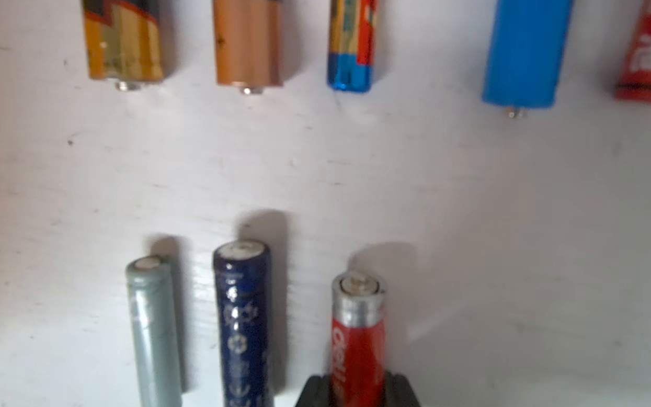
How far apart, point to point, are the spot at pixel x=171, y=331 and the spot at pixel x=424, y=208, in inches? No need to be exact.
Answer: 3 inches
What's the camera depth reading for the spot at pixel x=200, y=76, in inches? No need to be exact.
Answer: 3 inches
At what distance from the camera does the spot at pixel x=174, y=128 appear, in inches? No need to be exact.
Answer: 3 inches
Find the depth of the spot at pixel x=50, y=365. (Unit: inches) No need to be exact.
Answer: 4 inches
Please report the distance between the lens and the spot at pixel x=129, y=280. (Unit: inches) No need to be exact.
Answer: 4 inches
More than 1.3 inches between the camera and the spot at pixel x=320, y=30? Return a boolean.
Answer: True
